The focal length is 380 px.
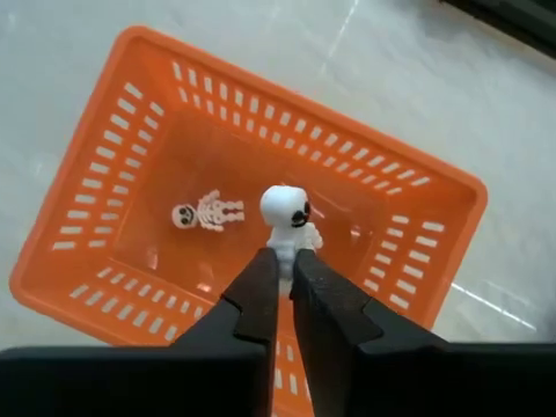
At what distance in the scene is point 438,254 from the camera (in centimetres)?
15.6

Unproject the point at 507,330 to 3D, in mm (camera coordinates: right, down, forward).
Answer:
(125, 67, 211)

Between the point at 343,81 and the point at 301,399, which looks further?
the point at 343,81

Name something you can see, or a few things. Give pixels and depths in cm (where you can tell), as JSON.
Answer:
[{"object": "orange basket", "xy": [119, 174], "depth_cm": 16.7}, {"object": "little white skeleton", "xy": [286, 218]}]

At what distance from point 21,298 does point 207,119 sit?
113 mm

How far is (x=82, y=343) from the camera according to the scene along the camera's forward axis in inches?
7.50

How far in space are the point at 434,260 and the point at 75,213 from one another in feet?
0.491

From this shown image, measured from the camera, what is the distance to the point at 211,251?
0.628ft

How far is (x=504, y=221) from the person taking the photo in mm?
211

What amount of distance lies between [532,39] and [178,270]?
8.85 inches

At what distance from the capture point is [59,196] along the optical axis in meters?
0.136

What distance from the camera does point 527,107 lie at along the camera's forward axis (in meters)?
0.212

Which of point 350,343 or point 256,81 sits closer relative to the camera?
point 350,343

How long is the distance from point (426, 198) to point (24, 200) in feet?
0.646

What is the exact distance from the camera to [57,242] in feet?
0.477

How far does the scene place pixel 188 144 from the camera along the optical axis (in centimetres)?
19.0

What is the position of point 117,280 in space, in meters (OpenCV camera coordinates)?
(-0.075, 0.034, 0.173)

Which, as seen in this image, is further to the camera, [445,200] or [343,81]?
[343,81]
